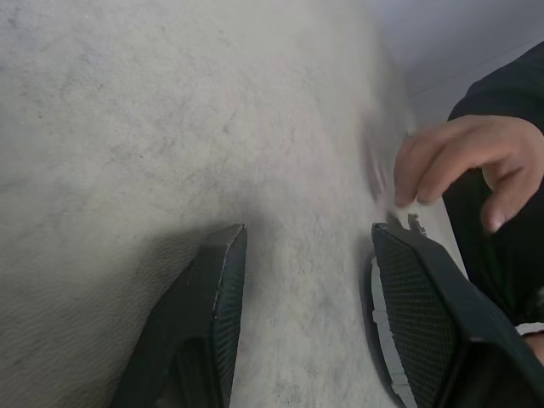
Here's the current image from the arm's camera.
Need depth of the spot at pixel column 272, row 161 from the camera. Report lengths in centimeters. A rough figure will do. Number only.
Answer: 15
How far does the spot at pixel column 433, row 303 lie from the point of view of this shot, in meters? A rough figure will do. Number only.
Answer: 0.06
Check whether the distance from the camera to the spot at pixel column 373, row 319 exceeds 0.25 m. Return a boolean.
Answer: False
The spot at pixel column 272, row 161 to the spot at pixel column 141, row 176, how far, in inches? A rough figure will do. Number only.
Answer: 3
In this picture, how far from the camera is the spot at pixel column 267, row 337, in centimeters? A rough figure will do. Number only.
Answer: 11
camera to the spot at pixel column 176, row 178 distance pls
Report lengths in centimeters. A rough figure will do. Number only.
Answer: 10
